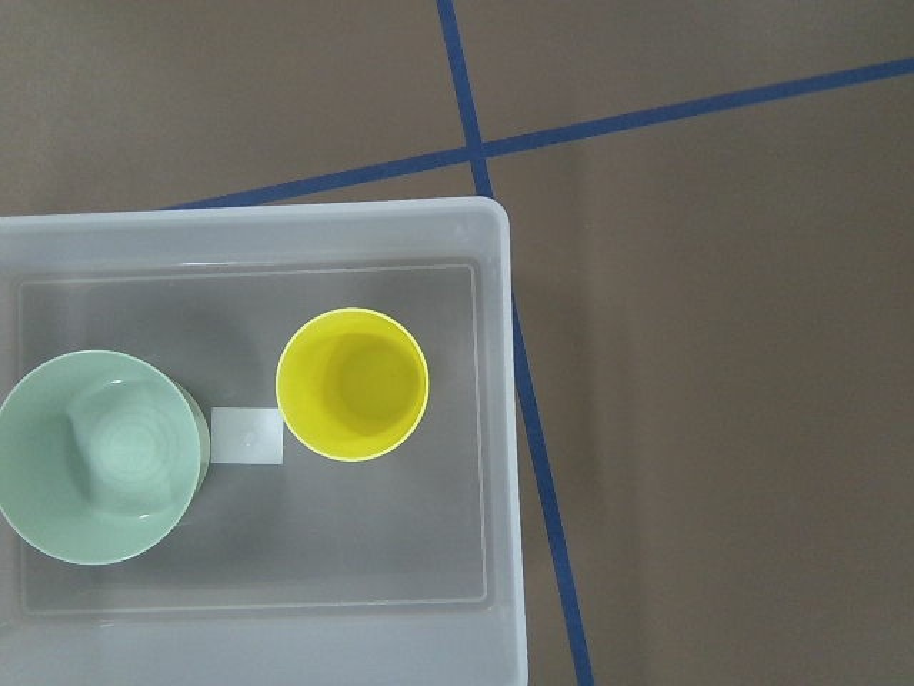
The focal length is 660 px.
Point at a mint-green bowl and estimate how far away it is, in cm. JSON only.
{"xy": [103, 439], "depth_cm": 40.8}
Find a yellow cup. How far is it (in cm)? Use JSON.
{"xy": [350, 370], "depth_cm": 40.7}
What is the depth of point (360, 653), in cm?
36.1
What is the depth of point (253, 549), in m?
0.408
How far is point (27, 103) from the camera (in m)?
0.424
